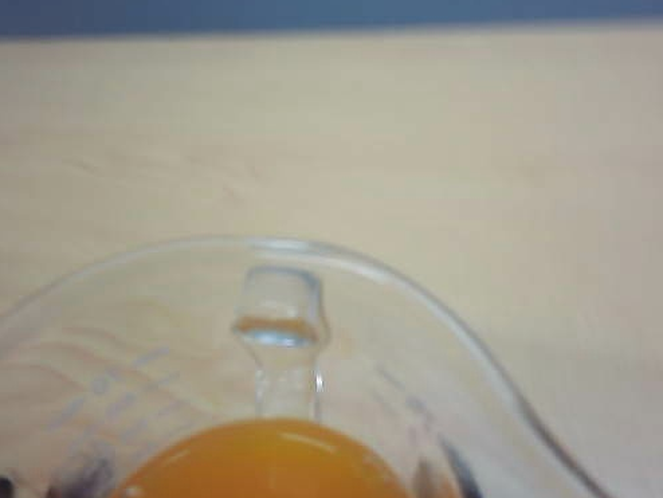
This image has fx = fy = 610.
Report the depth value at the surface at (344, 82). Answer in mm. No need to be exact. Reply in plain English.
Along the camera's viewing axis, the surface at (344, 82) is 393 mm out.

Calculate the distance from the surface at (556, 179) to the surface at (646, 161). Answer in mm. No need to be exact. Reply in plain English.
The 3D distance between the surface at (556, 179) and the surface at (646, 161) comes to 42 mm.

What's the depth to the surface at (662, 449)? Answer in mm. No need to be exact. Reply in plain English.
Measured from the camera, the surface at (662, 449) is 190 mm away.

What's the distance from my viewpoint to the surface at (526, 208)? Answer in mm. No need to be exact. Reply in plain English.
The z-distance from the camera to the surface at (526, 208) is 275 mm.

Distance from camera: which is greater, the surface at (556, 179) or the surface at (128, 122)? Reply in plain English.
In terms of distance to the camera, between the surface at (556, 179) and the surface at (128, 122) the larger belongs to the surface at (128, 122).

The surface at (530, 100) is how far from the camera? Answer in mm. No need to be exact. Reply in plain English.
The depth of the surface at (530, 100) is 341 mm.

how far away is the surface at (646, 161) from the camera in this shot
Answer in mm. No need to be exact. Reply in plain English.
The distance from the camera to the surface at (646, 161) is 285 mm.

What's the as-the-crow-flies distance from the surface at (530, 100) to the surface at (344, 82)? Answer in mm. No need to be exact. Reply in plain English.
The distance of the surface at (530, 100) from the surface at (344, 82) is about 118 mm.

